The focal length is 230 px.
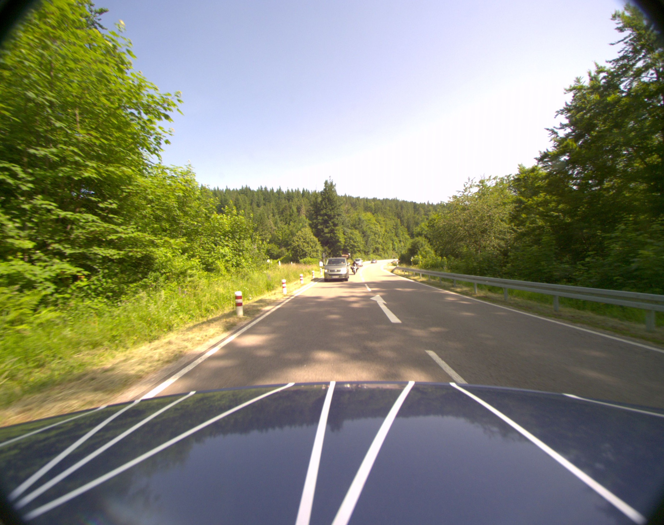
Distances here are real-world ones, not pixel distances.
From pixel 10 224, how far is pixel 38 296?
1.58 m

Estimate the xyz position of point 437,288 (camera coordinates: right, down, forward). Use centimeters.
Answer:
(600, 133, 1344)

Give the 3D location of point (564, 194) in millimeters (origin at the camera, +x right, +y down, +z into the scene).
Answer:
(18217, -5538, 18363)

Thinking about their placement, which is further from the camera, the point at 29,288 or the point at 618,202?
the point at 618,202

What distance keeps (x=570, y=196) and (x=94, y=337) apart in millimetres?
24811

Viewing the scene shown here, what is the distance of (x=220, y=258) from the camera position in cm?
1129

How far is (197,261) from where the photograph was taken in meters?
11.0

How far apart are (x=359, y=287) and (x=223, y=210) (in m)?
11.2

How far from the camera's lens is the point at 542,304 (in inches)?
349

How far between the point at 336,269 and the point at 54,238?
50.7 ft

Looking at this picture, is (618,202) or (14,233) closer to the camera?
(14,233)

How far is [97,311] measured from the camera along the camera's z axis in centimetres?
538

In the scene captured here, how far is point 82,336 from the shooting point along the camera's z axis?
4582 mm

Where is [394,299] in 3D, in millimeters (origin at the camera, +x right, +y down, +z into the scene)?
(2674, 1478, 10111)

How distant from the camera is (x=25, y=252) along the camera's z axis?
14.7 feet

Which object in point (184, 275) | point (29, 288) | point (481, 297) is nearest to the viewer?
point (29, 288)

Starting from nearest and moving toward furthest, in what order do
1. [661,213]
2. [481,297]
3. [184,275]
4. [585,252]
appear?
[184,275], [481,297], [661,213], [585,252]

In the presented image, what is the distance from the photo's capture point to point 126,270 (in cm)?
697

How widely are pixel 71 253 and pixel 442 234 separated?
41.1 meters

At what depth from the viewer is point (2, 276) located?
13.5 ft

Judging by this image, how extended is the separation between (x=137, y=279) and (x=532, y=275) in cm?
1682

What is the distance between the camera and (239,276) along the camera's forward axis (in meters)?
13.4

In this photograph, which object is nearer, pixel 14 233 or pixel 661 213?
pixel 14 233
